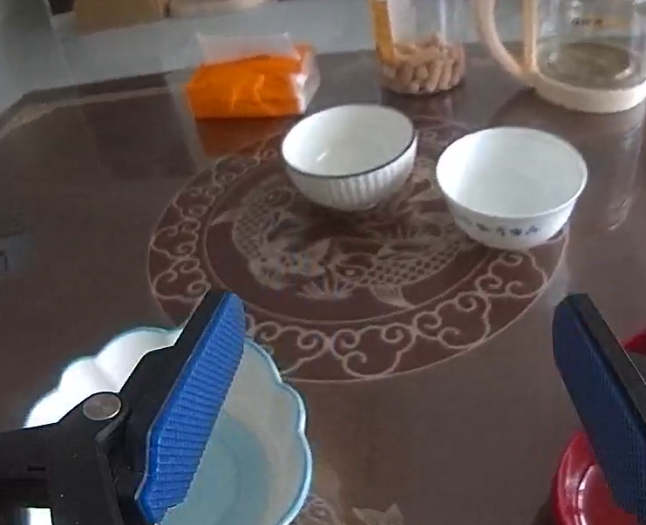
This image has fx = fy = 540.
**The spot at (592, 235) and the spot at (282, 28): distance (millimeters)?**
roughly 2147 millimeters

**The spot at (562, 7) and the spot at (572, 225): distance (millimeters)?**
roughly 234 millimeters

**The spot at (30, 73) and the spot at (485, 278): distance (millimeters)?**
roughly 2992 millimeters

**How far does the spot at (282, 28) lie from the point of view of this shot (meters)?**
roughly 2.230 meters

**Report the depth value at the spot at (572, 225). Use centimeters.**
roughly 39.7 centimeters

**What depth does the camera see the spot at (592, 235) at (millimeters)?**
roughly 383 millimeters

